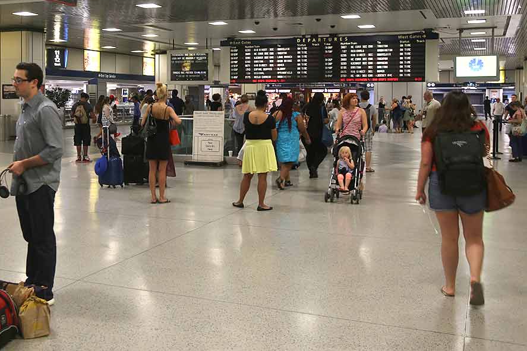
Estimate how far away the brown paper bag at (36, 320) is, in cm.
405.1
